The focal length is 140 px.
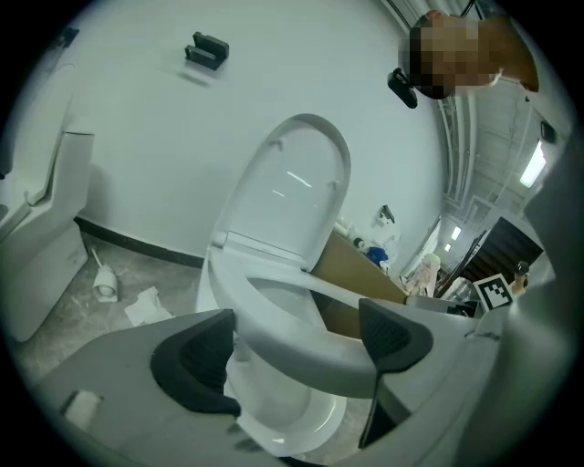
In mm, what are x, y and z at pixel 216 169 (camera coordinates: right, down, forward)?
(-358, -299, 548)

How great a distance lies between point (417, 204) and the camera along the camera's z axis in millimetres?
1565

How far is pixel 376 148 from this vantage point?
0.83m

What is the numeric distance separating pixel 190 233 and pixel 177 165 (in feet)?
1.13

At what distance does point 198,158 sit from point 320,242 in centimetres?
64.5

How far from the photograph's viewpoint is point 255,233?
45.4 centimetres

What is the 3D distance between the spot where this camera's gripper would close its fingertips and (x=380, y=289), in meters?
0.36

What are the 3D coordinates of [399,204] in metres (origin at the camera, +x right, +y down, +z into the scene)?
(1.186, -0.335, 1.329)

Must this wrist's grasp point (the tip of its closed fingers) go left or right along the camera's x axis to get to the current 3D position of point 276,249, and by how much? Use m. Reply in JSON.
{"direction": "left", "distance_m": 0.072}

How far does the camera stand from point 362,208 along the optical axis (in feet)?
3.57

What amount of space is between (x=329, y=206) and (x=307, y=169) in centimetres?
16.8

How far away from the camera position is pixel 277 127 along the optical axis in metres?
0.34

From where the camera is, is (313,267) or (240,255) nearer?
(240,255)

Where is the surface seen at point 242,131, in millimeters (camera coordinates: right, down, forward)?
(-234, -458, 510)

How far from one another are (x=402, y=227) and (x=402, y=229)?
0.167 feet

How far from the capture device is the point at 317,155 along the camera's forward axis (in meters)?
0.45

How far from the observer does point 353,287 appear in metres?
0.42

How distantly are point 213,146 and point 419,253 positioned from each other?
14.565 ft

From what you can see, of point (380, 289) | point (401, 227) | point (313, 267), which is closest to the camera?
point (380, 289)

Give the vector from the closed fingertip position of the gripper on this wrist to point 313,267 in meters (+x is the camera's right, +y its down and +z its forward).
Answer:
(0.066, 0.081, 0.425)

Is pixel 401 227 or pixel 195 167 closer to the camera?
pixel 195 167

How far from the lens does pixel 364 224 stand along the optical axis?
47.98 inches

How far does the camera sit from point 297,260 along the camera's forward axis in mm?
524

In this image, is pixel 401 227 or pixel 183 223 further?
pixel 401 227

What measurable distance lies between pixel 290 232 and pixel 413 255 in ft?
12.97

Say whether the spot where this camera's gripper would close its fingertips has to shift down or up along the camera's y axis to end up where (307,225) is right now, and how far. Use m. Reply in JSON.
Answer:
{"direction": "up", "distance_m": 0.086}

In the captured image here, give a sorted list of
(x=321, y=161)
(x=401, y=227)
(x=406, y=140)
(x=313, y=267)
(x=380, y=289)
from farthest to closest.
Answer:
(x=401, y=227)
(x=406, y=140)
(x=313, y=267)
(x=321, y=161)
(x=380, y=289)
